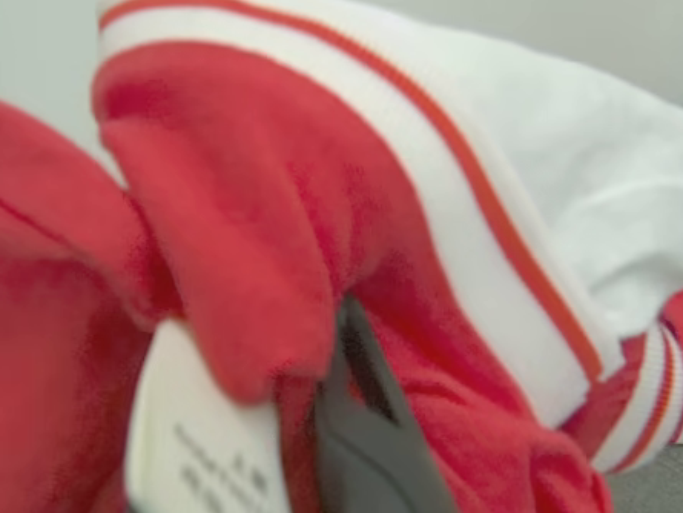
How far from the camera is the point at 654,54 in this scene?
111.5cm

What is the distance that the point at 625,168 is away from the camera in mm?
126

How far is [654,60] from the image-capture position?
44.14 inches

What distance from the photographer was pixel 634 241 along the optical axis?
125 millimetres

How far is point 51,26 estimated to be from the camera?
1.926 ft
